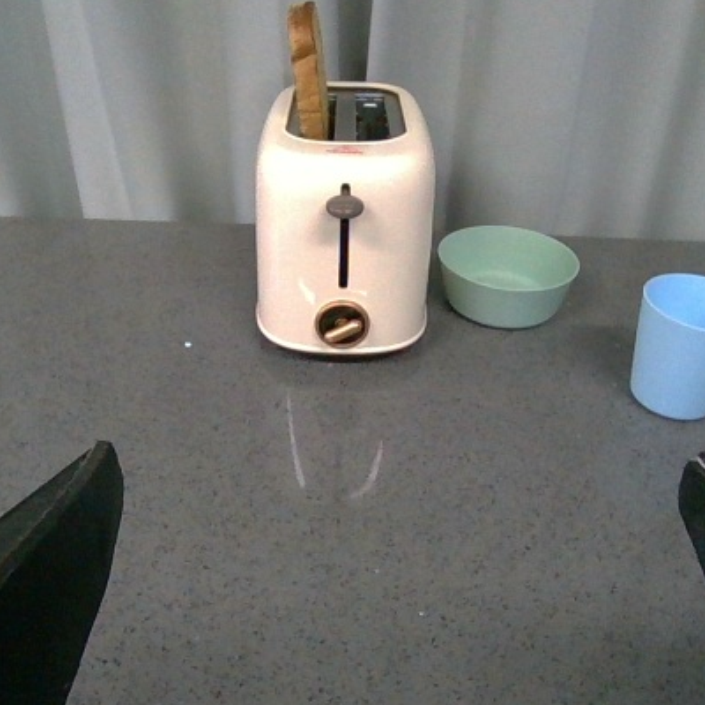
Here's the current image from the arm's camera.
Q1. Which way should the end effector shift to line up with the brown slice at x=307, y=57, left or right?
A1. My answer: left.

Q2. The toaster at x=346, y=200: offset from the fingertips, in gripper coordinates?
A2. The gripper should go 0.1 cm right, 8.9 cm down and 35.5 cm forward.

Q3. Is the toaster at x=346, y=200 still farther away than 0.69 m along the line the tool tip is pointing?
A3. No

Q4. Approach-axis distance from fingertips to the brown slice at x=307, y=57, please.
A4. Around 44.4 cm to go.

